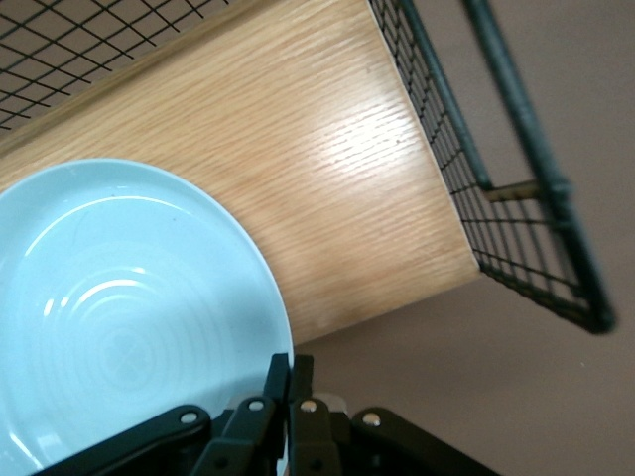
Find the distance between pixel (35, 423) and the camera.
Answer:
18.9cm.
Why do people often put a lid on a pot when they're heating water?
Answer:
The lid traps heat and steam, so the water boils sooner.
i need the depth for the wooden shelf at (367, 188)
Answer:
16.6cm.
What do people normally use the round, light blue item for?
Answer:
Serving or eating food
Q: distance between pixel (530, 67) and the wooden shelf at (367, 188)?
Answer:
22.2cm.
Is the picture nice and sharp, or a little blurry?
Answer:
It's a little blurry, especially around the dark green frame on the right.
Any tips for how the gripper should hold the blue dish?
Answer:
Grip the rim gently and keep it level
